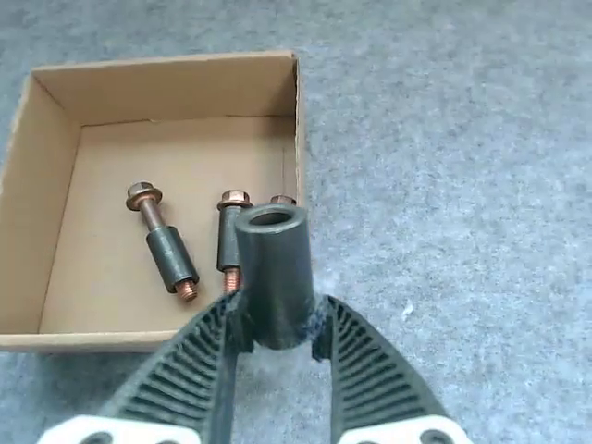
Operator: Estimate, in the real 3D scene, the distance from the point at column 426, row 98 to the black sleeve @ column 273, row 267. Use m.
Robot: I'd say 0.203 meters.
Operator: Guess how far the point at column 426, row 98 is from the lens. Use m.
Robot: I'd estimate 0.263 meters.
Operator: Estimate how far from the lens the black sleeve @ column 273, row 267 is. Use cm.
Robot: Depth: 10.1 centimeters.
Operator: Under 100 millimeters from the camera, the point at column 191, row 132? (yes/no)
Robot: No
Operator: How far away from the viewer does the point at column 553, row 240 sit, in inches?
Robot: Somewhere near 8.8 inches.
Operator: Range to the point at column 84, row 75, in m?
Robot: The point at column 84, row 75 sits about 0.230 meters away.
